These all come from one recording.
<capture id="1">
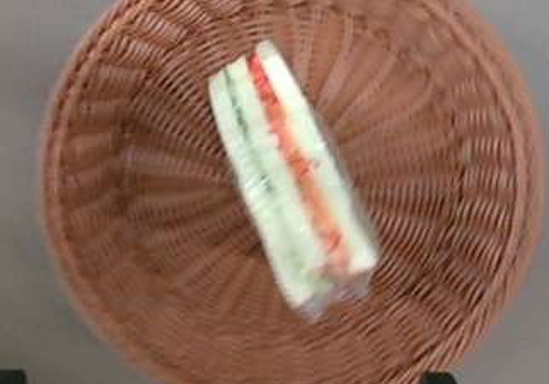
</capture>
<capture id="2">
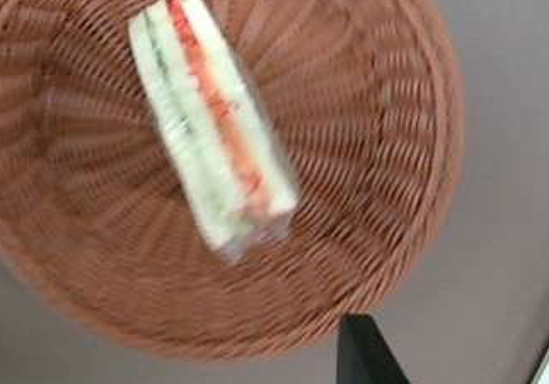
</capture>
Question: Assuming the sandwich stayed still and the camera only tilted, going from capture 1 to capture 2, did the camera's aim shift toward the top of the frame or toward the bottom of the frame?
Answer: Toward the bottom of the frame

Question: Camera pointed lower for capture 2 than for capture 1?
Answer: Yes

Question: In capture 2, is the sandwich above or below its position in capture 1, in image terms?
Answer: Above

